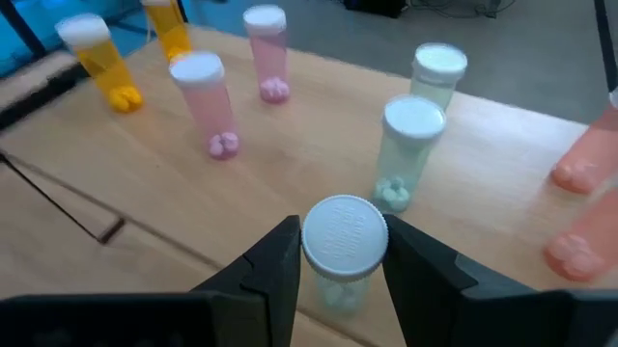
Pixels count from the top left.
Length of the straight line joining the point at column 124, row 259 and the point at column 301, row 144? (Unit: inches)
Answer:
roughly 9 in
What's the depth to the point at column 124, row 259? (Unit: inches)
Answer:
roughly 12 in
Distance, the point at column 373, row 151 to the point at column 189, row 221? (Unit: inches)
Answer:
roughly 5 in
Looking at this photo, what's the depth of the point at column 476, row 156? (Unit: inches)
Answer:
roughly 8 in
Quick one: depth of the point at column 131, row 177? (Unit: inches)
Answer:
roughly 8 in
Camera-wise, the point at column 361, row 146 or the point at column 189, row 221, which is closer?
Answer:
the point at column 189, row 221
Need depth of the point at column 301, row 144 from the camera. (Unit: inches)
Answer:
roughly 8 in
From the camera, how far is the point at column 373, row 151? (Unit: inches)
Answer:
roughly 8 in
